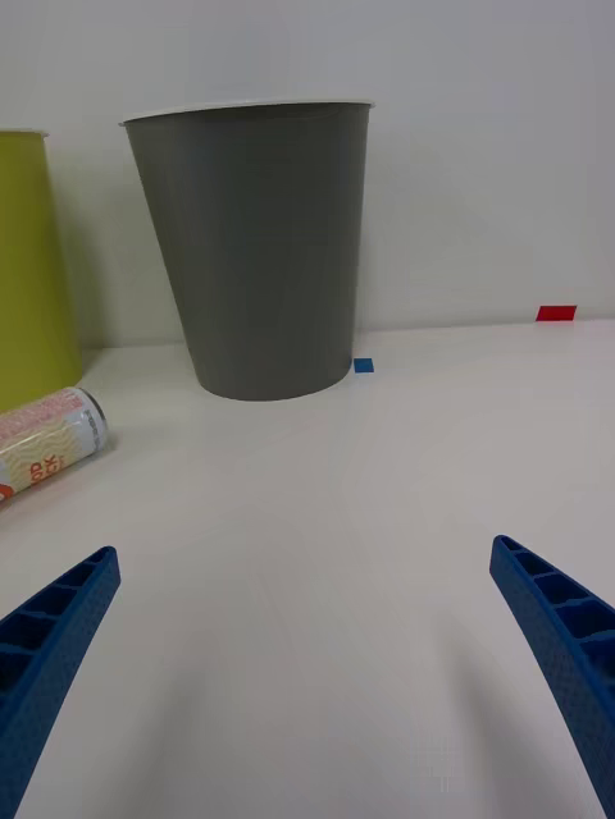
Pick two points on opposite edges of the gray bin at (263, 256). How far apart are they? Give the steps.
True size ≈ 22.8 cm
Opposite edges: (246, 104), (255, 401)
Size in the image = √((255 − 246)² + (401 − 104)²) = 297 px
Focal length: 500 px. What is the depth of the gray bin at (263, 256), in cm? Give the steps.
Distance from the camera = focal length × true size ÷ size in the image = 500 × 22.8 ÷ 297 = 38.4 cm
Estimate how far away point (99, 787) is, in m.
0.178
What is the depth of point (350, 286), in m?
0.445
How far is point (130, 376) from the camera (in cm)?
52.0
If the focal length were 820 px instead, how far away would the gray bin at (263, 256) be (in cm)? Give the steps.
Distance from the camera = focal length × true size ÷ size in the image = 820 × 22.8 ÷ 297 = 62.9 cm
